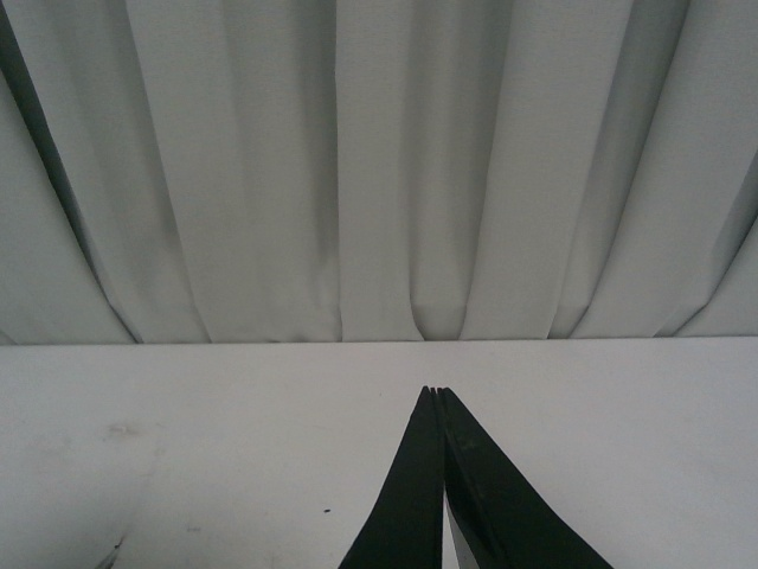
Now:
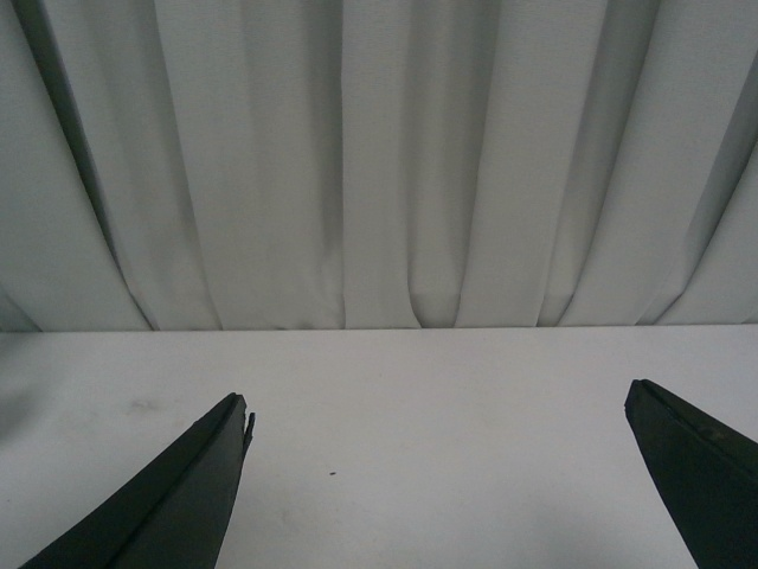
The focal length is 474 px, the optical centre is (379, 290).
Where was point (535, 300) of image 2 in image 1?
[548, 312]
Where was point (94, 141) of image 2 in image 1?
[61, 141]
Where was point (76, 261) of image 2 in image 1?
[49, 271]
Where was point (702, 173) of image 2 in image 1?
[737, 176]
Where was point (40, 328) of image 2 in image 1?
[15, 341]
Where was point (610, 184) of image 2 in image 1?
[633, 188]
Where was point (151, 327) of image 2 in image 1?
[134, 340]
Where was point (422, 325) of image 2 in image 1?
[425, 338]
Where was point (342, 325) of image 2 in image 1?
[339, 338]
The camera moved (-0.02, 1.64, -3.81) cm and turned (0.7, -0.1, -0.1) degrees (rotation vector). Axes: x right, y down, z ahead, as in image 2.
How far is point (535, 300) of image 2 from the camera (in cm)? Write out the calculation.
Match in image 1: (548, 312)
Lens distortion: small
Without the rotation = (548, 312) rotated by (-0.7, 0.1, 0.1) degrees = (549, 318)
Parallax in y = 318 - 300 = 18 px
Pixels from centre = 318 - 290 = 28 px
Depth = (focal length × move down - pixels from centre × move ahead) / parallax = (474 × 1.64 - 28 × (-3.81)) / 18 = (777.36 - (-106.68)) / 18 = 884.04 / 18 = 49.1 cm
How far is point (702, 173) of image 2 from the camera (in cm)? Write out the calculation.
Match in image 1: (737, 176)
Lens distortion: small
Without the rotation = (737, 176) rotated by (-0.7, 0.1, 0.1) degrees = (737, 183)
Parallax in x = 737 - 702 = 35 px
Pixels from centre = 737 - 379 = 358 px
Depth = (focal length × move right - pixels from centre × move ahead) / parallax = (474 × (-0.02) - 358 × (-3.81)) / 35 = (-9.48 - (-1363.98)) / 35 = 1354.5 / 35 = 38.7 cm
